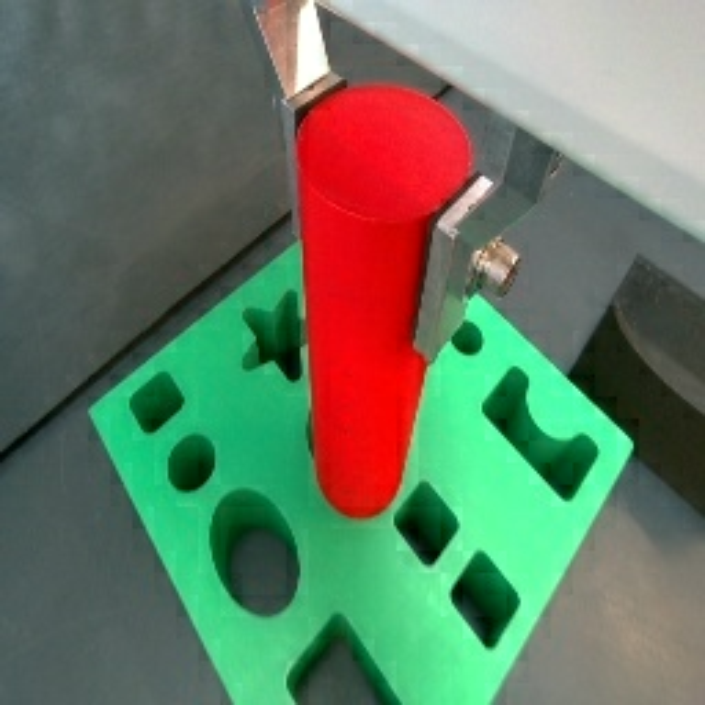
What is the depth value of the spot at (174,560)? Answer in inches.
Roughly 8.6 in

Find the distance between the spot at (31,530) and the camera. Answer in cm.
Roughly 27.2 cm

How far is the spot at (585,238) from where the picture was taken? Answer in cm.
Roughly 40.4 cm

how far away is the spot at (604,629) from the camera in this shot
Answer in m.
Roughly 0.255 m

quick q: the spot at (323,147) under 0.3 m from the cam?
Yes

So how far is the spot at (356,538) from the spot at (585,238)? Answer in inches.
Roughly 12.7 in

